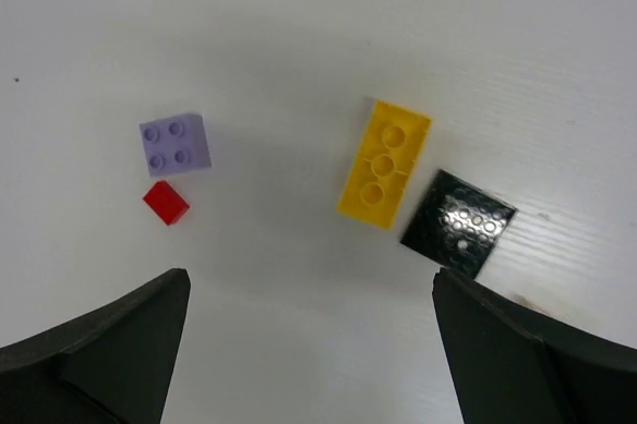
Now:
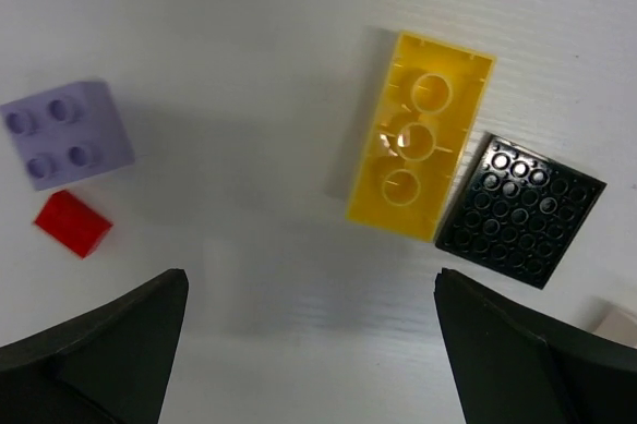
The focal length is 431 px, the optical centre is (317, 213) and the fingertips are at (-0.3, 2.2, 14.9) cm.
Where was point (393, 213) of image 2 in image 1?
[366, 210]
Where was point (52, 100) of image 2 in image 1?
[172, 122]
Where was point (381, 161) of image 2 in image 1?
[361, 176]
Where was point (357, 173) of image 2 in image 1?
[345, 182]
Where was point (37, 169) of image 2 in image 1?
[155, 163]
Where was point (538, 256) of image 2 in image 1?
[471, 256]
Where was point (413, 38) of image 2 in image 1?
[383, 103]
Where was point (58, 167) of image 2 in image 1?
[166, 162]
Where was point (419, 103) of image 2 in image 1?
[386, 142]
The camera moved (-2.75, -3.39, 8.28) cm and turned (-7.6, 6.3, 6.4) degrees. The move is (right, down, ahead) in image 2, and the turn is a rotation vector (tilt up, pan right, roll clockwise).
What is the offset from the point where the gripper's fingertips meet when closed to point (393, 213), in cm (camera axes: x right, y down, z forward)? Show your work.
Match in image 1: (366, 210)
Lens distortion: small
With the camera's turn undone = (366, 210) rotated by (7.6, -6.3, -6.4) degrees = (315, 150)
Disparity in x = 315 - 393 = -78 px
Pixels from centre = 315 - 317 = -2 px
Depth = (focal length × move right - pixels from centre × move ahead) / disparity = (431 × (-2.75) - (-2) × 8.28) / (-78) = (-1185.25 - (-16.56)) / (-78) = -1168.69 / (-78) = 15.0 cm
Right of the camera = (x - centre x) × depth / focal length = (393 - 317) × 15.0 / 431 = 2.6 cm
Down from the camera = (y - centre y) × depth / focal length = (213 - 213) × 15.0 / 431 = 0.0 cm
Offset = (right, down, depth) - fingertips = (2.6, 0.0, 15.0) - (-0.3, 2.2, 14.9) = (2.9, -2.2, 0.1) cm
Is that point where the fingertips would close? no
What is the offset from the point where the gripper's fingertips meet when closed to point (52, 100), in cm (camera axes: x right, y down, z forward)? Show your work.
Match in image 1: (172, 122)
Lens distortion: small
With the camera's turn undone = (172, 122) rotated by (7.6, -6.3, -6.4) degrees = (97, 76)
Disparity in x = 97 - 52 = 45 px
Pixels from centre = 97 - 317 = -220 px
Depth = (focal length × move right - pixels from centre × move ahead) / disparity = (431 × (-2.75) - (-220) × 8.28) / 45 = (-1185.25 - (-1821.6)) / 45 = 636.35 / 45 = 14.1 cm
Right of the camera = (x - centre x) × depth / focal length = (52 - 317) × 14.1 / 431 = -8.7 cm
Down from the camera = (y - centre y) × depth / focal length = (100 - 213) × 14.1 / 431 = -3.7 cm
Offset = (right, down, depth) - fingertips = (-8.7, -3.7, 14.1) - (-0.3, 2.2, 14.9) = (-8.4, -5.9, -0.8) cm
Is that point where the fingertips would close? no
